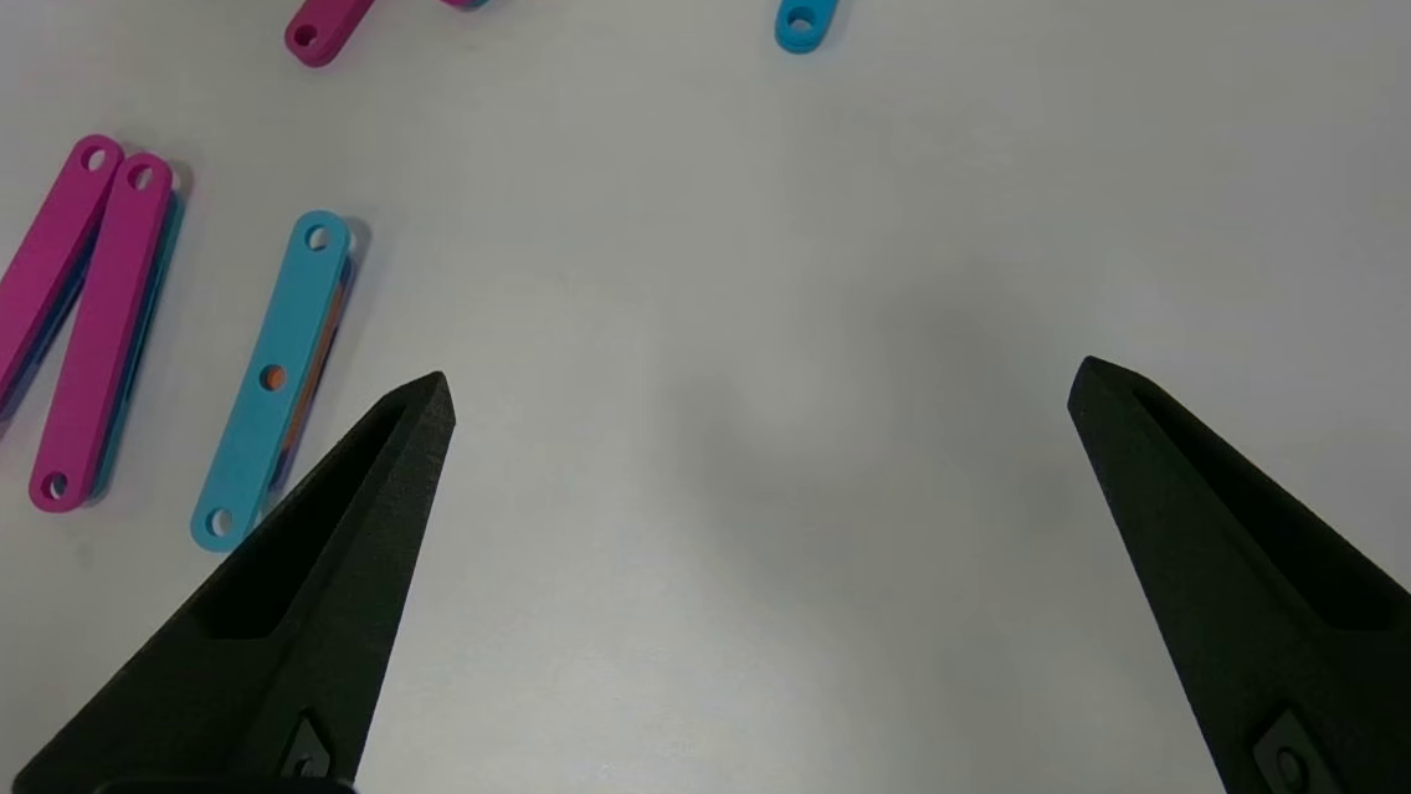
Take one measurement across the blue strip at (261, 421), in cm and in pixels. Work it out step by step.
Physical size ≈ 11.7 cm
Edge pixels: (216, 550), (334, 215)
Size in pixels = √((334 - 216)² + (550 - 215)²) = 355 px
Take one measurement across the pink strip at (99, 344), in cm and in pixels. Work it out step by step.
Physical size ≈ 12.8 cm
Edge pixels: (54, 511), (151, 155)
Size in pixels = √((151 - 54)² + (511 - 155)²) = 369 px
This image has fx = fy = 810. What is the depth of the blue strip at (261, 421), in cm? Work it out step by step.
Distance = focal length · physical size / size in pixels = 810 · 11.7 / 355 = 26.7 cm
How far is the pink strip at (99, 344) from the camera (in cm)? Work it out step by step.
Distance = focal length · physical size / size in pixels = 810 · 12.8 / 369 = 28.1 cm
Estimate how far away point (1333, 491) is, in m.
0.24
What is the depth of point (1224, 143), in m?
0.27
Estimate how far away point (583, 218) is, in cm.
28.1
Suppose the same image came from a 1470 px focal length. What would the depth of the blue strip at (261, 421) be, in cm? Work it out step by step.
Distance = focal length · physical size / size in pixels = 1470 · 11.7 / 355 = 48.4 cm
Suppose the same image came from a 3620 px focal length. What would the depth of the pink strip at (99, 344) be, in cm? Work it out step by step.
Distance = focal length · physical size / size in pixels = 3620 · 12.8 / 369 = 125.6 cm
